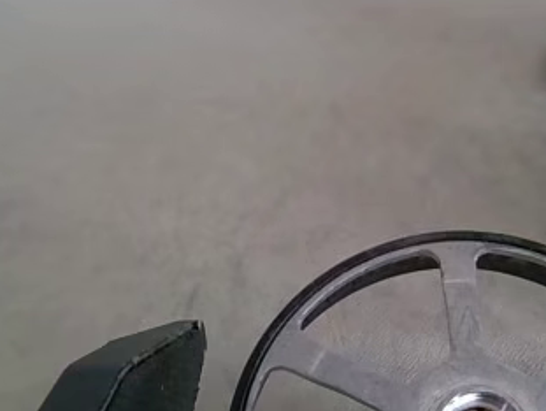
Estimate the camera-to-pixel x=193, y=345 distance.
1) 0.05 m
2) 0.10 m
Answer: 2) 0.10 m
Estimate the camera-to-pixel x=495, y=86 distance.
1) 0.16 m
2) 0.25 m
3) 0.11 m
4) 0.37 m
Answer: 2) 0.25 m
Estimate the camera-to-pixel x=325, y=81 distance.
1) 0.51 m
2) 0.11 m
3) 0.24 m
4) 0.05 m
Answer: 3) 0.24 m
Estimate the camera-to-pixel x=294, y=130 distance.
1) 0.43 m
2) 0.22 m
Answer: 2) 0.22 m
